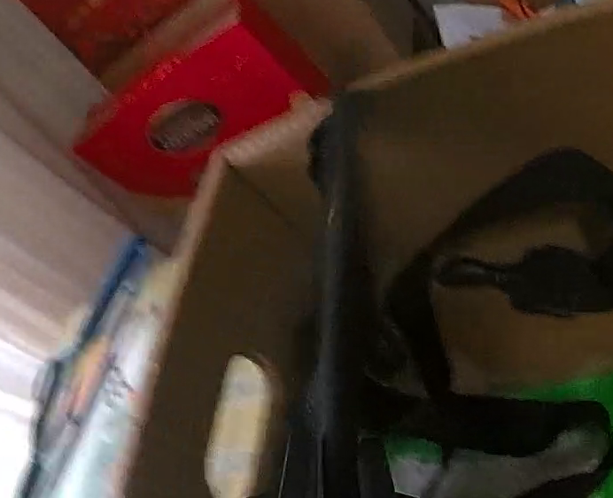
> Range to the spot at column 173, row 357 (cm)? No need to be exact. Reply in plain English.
From where the picture was taken, the spot at column 173, row 357 is about 20 centimeters away.
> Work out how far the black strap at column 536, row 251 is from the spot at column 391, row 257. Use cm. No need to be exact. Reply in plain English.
The actual distance between the black strap at column 536, row 251 and the spot at column 391, row 257 is close to 8 centimeters.
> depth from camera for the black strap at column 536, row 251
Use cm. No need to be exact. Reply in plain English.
The camera is separated from the black strap at column 536, row 251 by 23 centimeters.
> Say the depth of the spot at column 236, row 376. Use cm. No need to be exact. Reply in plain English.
The spot at column 236, row 376 is at a depth of 34 centimeters.
